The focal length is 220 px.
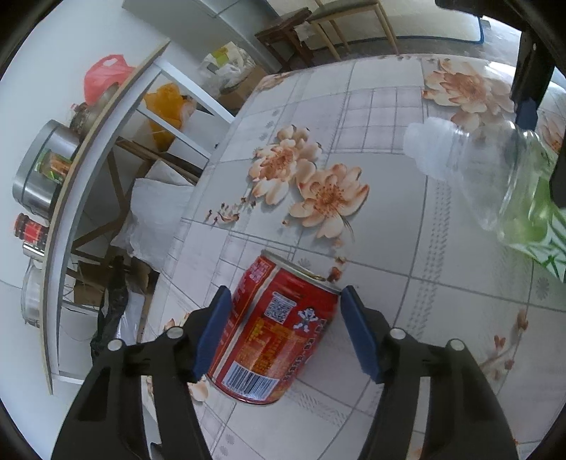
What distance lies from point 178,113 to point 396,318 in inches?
62.94

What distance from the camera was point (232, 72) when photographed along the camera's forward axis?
1.019 metres

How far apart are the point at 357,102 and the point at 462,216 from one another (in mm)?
169

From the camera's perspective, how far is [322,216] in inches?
7.22

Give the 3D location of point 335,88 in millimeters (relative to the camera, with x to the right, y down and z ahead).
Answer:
(68, -194, 229)

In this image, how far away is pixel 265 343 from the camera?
0.351 feet

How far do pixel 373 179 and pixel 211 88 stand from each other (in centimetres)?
146.0

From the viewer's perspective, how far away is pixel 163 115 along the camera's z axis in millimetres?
1110

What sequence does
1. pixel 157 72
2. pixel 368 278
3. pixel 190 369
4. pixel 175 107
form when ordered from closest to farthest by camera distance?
pixel 190 369 → pixel 368 278 → pixel 157 72 → pixel 175 107

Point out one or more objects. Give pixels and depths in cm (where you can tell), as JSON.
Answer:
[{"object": "white sack", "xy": [155, 215], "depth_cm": 95.1}, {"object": "steel pot", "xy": [42, 170]}, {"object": "flowered tablecloth", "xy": [388, 247], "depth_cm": 14.2}, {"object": "red drink can", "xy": [275, 332], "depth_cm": 10.8}, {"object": "shelf", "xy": [88, 159]}, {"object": "bottle", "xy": [495, 177]}]

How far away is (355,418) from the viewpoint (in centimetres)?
10.7

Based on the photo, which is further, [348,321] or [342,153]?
[342,153]

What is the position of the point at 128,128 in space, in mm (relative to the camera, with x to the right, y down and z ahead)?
(-1211, -865, 1238)

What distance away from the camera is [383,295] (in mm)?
133

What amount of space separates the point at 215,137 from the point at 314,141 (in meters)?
1.313

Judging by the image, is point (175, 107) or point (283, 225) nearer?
point (283, 225)

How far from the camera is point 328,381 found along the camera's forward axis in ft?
0.428

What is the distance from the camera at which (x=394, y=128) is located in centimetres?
16.6
